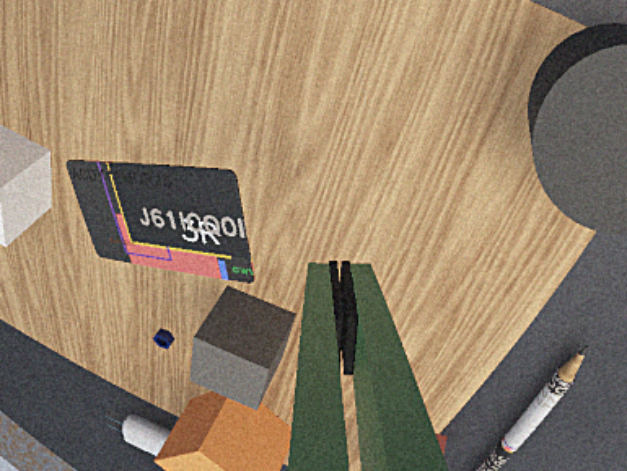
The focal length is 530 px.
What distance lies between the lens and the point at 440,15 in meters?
0.14

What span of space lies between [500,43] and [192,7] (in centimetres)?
9.6

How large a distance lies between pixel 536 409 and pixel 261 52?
180 mm

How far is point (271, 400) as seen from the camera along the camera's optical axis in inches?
10.59

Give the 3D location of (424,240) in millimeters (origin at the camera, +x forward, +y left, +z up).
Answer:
(182, -39, -2)

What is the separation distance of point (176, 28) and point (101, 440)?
1.175 feet

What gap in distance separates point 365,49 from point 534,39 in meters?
0.05

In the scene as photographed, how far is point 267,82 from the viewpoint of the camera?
0.17 meters

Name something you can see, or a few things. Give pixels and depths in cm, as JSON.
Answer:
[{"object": "block", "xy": [240, 346], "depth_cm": 20.4}, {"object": "cube", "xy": [227, 450], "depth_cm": 24.3}, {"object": "nut", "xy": [163, 338], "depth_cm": 25.8}, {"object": "card", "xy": [165, 217], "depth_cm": 21.4}, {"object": "cap", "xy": [622, 129], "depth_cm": 11.5}, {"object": "pen", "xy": [528, 421], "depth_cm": 21.0}]

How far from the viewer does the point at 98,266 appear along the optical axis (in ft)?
0.82

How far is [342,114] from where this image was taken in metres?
0.17

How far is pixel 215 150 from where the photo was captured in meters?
0.19

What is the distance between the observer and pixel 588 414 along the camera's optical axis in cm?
20.9

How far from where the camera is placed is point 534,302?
18.2cm

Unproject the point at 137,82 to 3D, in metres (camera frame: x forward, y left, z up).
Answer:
(0.180, 0.064, 0.056)
